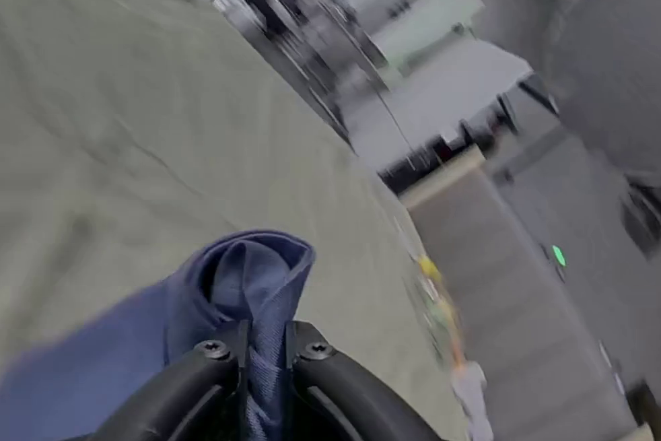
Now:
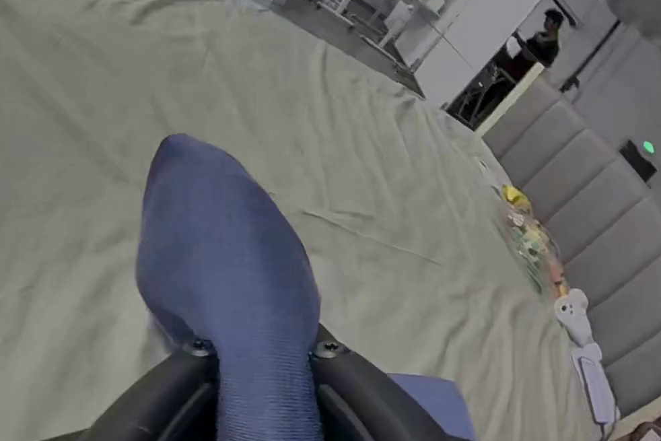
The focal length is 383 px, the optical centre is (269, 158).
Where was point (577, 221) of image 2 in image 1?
[484, 304]
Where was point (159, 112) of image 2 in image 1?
[109, 82]
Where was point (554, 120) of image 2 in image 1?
[484, 207]
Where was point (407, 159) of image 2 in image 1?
[336, 205]
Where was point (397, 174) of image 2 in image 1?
[325, 216]
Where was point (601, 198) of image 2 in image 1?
[513, 286]
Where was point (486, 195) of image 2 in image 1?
[403, 261]
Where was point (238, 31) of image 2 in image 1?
[205, 39]
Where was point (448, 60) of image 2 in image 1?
[387, 133]
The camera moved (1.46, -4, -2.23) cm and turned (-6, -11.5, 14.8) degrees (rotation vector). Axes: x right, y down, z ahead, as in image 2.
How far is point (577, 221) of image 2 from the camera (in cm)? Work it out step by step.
In image 1: (484, 304)
Lens distortion: too large to triangulate
Depth ≈ 88.3 cm
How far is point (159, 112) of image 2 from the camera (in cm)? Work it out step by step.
In image 1: (109, 82)
Lens distortion: too large to triangulate
Depth ≈ 47.0 cm
